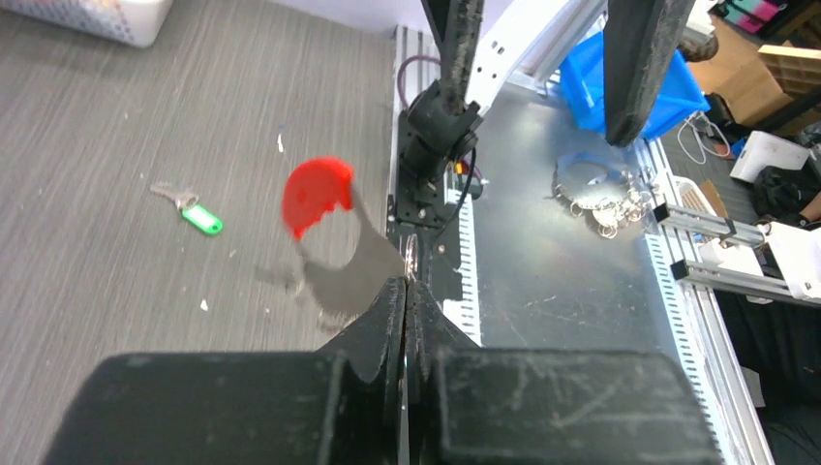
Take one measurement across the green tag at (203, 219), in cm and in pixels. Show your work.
Real size: about 4.3 cm
Edges: (187, 208), (219, 231)
Apparent size = sqrt((219 - 187)^2 + (231 - 208)^2) = 39 px
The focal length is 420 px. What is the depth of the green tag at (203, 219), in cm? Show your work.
Distance = focal length * real size / apparent size = 420 * 4.3 / 39 = 46.3 cm
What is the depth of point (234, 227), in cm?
48.2
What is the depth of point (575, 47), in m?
0.784
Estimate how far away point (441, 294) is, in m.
0.532
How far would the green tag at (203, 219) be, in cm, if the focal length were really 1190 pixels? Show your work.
Distance = focal length * real size / apparent size = 1190 * 4.3 / 39 = 131.2 cm
